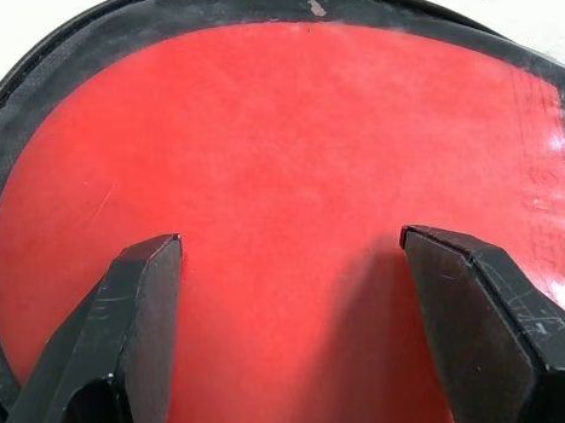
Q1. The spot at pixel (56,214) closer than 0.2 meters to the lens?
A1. yes

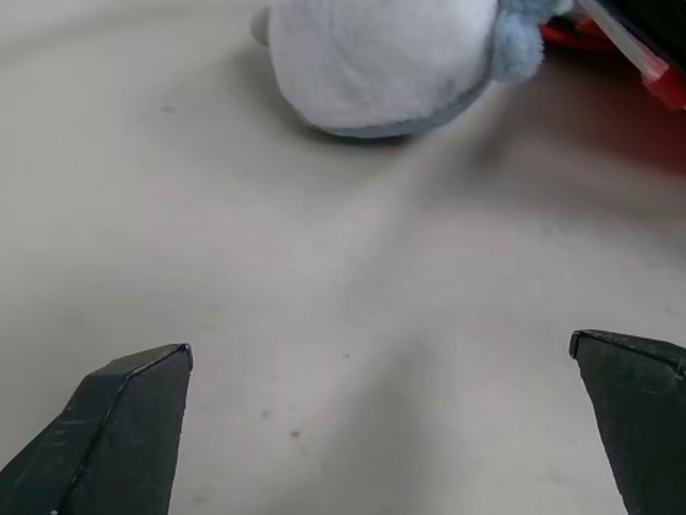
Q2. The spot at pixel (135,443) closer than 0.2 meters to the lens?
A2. yes

